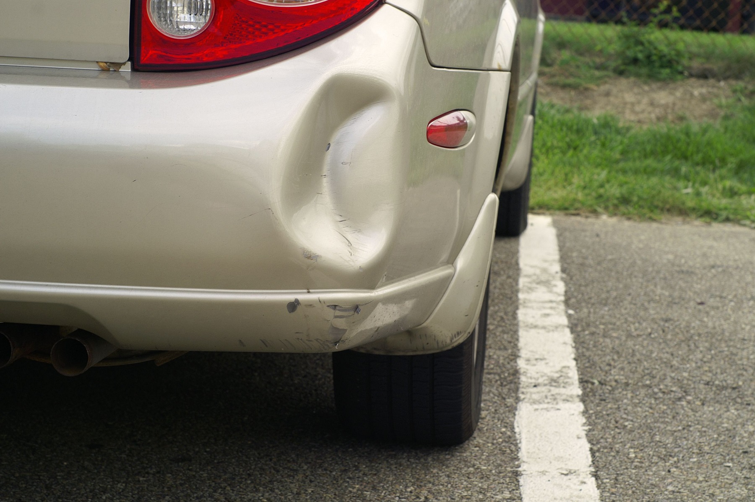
[request] Which is at a greater distance from the camera, the spot at pixel (x=443, y=132) or the rear wheel @ (x=413, y=391)?
[reply] The rear wheel @ (x=413, y=391) lies farther out.
[request] Find the depth of the spot at pixel (x=91, y=318). I need it in m. Roughly is fine.
[reply] The camera is 1.3 meters from the spot at pixel (x=91, y=318).
[request] Which one is closer to the lens, the spot at pixel (x=636, y=427) or the spot at pixel (x=270, y=2), in this image?
[reply] Closer: the spot at pixel (x=270, y=2)
[request] In this picture, how far from the camera is the rusty exhaust pipe @ (x=79, y=352) (m)? Roughly is fine.
[reply] It's roughly 1.5 meters from the lens.
[request] Based on this photo, what's the distance between the rear wheel @ (x=413, y=391) and the rusty exhaust pipe @ (x=79, y=352) (m)? Roughly is fine.
[reply] I get 0.5 meters.
